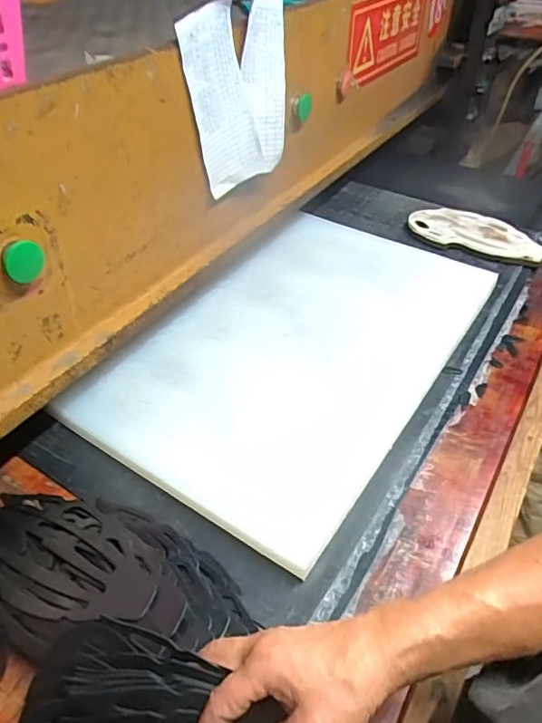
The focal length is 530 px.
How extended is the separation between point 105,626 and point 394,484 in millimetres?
335

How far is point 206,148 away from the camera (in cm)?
67.4

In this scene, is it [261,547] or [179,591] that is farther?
[261,547]

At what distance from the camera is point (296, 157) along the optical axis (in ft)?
2.952

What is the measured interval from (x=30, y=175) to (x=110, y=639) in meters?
0.403

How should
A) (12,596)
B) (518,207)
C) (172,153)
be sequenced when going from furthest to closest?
(518,207)
(172,153)
(12,596)

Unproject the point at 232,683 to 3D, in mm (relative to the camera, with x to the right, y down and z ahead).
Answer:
(-25, 209, 344)

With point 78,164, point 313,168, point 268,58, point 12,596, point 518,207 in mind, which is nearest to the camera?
point 12,596

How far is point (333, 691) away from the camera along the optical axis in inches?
12.74

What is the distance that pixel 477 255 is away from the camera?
0.959 metres

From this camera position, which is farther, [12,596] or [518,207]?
[518,207]

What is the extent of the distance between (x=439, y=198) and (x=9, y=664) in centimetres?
112.7

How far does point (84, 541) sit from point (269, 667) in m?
0.243

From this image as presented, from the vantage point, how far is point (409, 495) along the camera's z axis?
59.4 cm

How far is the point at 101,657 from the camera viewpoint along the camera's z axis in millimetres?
405

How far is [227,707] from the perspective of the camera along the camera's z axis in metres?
0.340

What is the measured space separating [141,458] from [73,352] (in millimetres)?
140

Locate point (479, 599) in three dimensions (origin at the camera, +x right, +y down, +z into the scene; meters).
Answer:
(0.134, 0.154, 0.342)

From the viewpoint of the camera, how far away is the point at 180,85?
1.989 ft

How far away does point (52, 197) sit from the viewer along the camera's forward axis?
50.9 cm

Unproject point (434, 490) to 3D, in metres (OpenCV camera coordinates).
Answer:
(0.186, 0.147, 0.602)

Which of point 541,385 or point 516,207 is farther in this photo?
point 516,207

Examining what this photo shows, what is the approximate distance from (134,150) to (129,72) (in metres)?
0.078
